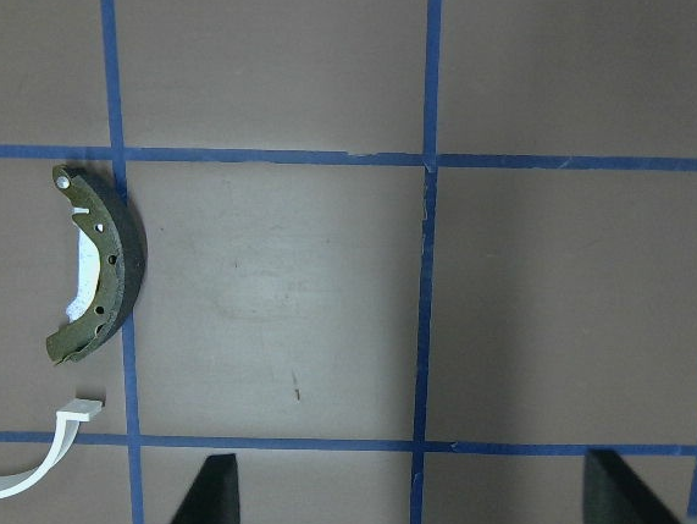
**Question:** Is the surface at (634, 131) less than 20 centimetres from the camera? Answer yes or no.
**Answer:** no

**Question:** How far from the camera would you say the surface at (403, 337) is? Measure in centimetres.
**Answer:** 45.9 centimetres

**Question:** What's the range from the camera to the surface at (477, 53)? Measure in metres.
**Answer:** 0.414 metres

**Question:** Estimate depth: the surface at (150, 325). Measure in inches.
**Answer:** 18.2 inches

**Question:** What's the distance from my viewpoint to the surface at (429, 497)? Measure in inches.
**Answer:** 19.1 inches

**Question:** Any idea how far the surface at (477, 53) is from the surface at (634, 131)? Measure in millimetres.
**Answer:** 133 millimetres

